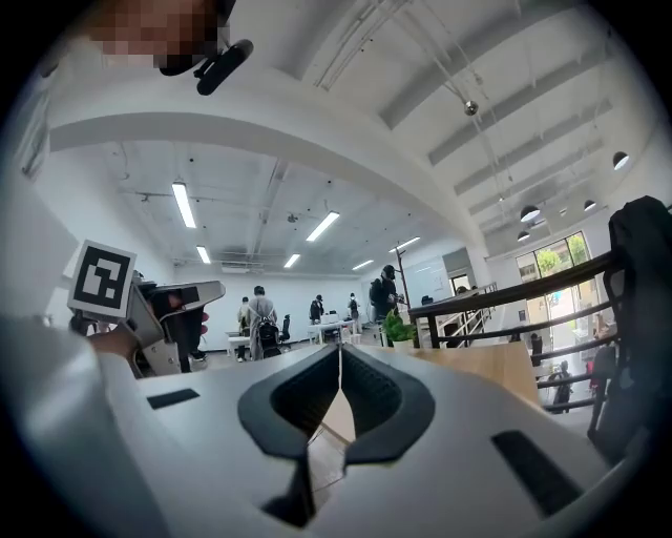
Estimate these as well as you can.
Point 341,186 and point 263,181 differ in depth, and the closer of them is point 263,181.
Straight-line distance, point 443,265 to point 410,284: 4.9 feet.
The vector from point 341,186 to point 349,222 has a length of 5.3 feet.
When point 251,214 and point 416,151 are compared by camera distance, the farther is point 251,214.
